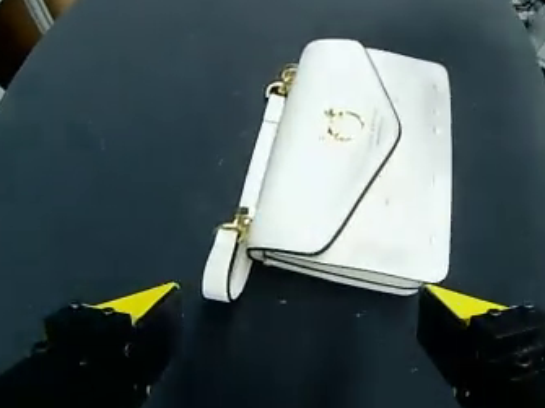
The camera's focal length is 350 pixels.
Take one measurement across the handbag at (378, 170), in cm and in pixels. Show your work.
Actual size ≈ 16.2 cm
Edges: (249, 170), (451, 170)
Apparent size = 451 - 249 = 202 px
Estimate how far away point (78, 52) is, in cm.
34.1
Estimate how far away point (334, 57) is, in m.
0.28
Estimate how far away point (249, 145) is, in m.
0.30
